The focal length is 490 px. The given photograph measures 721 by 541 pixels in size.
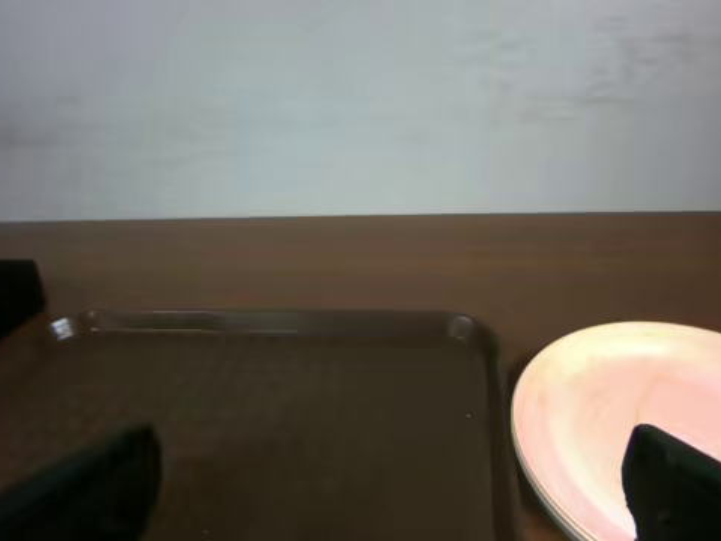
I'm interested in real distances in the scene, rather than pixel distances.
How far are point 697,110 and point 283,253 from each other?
0.472 meters

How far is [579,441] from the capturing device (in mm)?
282

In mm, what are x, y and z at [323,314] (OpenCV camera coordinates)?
(-30, 38, 419)

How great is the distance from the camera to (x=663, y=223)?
1.704 ft

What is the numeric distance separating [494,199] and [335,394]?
0.344 meters

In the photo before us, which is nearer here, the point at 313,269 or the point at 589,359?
the point at 589,359

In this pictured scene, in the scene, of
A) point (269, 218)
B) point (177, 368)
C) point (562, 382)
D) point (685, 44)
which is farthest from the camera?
point (269, 218)

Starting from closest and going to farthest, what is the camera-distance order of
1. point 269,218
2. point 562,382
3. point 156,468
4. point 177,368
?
point 156,468 → point 562,382 → point 177,368 → point 269,218

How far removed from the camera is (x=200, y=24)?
0.558m

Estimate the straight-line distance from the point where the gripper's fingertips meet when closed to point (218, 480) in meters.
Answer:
0.240

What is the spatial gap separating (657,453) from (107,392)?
0.391 metres

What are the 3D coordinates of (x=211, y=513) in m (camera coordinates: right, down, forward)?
(-0.083, 0.136, 0.277)

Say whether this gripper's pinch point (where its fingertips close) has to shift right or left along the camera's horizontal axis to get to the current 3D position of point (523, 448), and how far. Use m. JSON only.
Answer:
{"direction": "right", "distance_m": 0.087}

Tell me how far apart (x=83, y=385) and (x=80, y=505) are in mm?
366

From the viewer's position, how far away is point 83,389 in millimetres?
386

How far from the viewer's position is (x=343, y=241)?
567 millimetres

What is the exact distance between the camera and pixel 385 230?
580 millimetres

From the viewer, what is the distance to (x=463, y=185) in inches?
22.97

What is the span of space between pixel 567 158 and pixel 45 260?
632 millimetres

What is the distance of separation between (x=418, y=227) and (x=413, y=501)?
1.182 ft

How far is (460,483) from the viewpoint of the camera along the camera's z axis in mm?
274

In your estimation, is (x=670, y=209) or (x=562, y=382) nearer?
(x=562, y=382)

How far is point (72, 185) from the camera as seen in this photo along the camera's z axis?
701mm

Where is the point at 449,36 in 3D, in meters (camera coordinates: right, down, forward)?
(0.096, -0.248, 0.509)

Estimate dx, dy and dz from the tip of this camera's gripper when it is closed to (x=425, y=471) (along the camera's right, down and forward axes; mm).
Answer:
(33, 83, 189)

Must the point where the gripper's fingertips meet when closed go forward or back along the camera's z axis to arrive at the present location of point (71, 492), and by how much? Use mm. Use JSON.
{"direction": "back", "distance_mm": 22}

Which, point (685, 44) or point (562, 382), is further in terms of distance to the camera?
point (685, 44)
